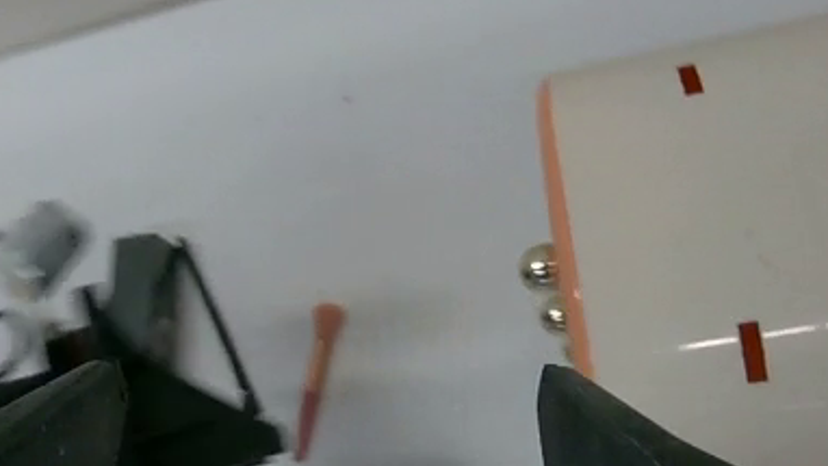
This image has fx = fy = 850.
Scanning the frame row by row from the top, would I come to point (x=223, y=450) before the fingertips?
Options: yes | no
no
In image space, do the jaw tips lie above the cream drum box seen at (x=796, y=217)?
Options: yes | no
no
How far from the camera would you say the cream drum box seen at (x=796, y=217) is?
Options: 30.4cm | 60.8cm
30.4cm
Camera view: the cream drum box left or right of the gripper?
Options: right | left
right
